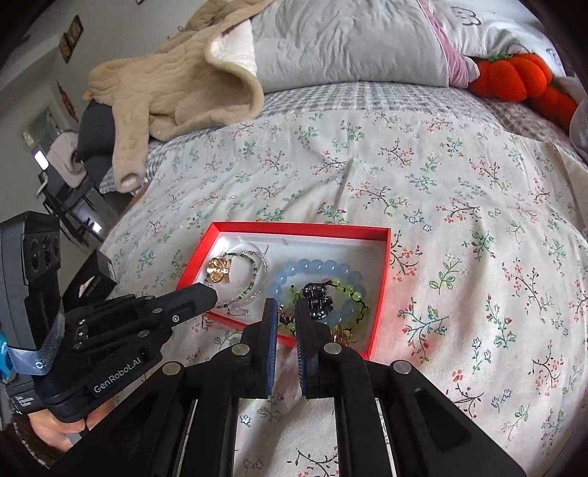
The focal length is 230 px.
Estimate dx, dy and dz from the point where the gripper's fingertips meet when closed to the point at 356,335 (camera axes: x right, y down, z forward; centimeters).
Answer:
(4.2, 1.9, 0.1)

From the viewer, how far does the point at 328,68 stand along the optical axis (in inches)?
18.95

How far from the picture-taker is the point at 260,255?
210 millimetres

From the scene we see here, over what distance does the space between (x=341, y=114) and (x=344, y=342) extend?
37.8cm

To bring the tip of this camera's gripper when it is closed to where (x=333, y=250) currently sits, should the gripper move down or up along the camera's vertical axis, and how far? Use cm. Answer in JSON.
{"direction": "up", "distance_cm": 3.4}

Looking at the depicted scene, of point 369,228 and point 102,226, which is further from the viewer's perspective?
point 102,226

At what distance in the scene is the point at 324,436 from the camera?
12.3cm

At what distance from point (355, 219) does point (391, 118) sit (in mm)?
228

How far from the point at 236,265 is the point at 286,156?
0.255m

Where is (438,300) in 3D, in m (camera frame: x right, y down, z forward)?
(0.130, 0.046, 0.160)

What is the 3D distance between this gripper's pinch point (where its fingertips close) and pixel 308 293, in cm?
2.5

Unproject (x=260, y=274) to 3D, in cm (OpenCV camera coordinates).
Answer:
(-2.4, 2.4, 19.9)

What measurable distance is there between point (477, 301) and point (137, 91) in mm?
1230

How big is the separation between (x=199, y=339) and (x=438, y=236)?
27.3 centimetres

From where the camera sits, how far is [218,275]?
0.212 m

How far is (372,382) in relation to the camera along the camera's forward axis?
65mm

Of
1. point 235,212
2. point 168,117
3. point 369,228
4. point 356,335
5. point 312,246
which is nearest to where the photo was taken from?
point 356,335

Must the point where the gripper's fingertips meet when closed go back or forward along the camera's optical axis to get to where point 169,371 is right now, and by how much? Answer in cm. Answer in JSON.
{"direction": "back", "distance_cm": 6.6}

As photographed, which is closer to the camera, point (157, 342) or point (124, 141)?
point (157, 342)

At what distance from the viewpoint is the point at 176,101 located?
0.715m

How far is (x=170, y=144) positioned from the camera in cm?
62.5

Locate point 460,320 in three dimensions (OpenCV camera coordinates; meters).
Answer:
(0.143, 0.061, 0.139)

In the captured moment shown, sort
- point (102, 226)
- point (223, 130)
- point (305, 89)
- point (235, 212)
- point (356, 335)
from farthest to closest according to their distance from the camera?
1. point (102, 226)
2. point (305, 89)
3. point (223, 130)
4. point (235, 212)
5. point (356, 335)

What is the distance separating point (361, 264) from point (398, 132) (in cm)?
27.3

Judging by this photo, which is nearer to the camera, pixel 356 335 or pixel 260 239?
pixel 356 335

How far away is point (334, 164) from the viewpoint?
339 millimetres

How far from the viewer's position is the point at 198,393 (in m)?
0.062
